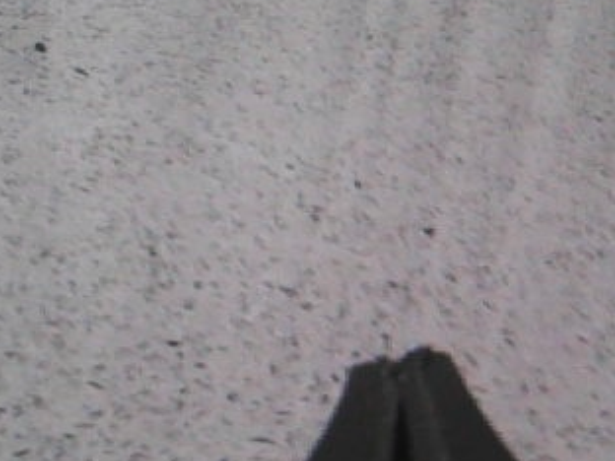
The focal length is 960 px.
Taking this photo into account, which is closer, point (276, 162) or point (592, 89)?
point (276, 162)

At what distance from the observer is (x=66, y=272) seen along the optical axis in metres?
0.23

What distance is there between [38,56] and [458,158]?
0.449 ft

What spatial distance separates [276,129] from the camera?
28.3 cm

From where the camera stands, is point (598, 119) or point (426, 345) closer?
point (426, 345)

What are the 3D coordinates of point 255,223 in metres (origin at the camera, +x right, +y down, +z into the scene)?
(-0.013, -0.002, 0.245)

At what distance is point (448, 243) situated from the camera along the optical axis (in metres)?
0.24

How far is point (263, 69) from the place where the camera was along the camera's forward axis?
31.2 centimetres

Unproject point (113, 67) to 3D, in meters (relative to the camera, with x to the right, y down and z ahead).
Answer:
(-0.060, -0.051, 0.308)

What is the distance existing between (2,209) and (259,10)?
14.1 cm

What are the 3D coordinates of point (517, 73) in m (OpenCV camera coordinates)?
(0.071, -0.053, 0.320)

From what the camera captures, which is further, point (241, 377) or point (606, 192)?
point (606, 192)

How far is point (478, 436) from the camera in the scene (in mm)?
92

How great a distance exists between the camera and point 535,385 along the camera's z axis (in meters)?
0.20

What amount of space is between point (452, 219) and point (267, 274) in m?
0.05

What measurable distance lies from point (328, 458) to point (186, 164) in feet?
0.60

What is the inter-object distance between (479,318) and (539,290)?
1.9 centimetres

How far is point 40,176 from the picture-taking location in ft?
0.84

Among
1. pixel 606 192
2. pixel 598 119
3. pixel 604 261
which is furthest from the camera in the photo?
pixel 598 119

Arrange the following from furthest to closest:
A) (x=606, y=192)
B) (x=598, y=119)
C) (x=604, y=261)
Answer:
(x=598, y=119)
(x=606, y=192)
(x=604, y=261)

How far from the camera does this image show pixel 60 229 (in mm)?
240

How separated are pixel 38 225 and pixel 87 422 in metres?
0.07

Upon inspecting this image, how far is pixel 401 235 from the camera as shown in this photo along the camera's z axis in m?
0.24
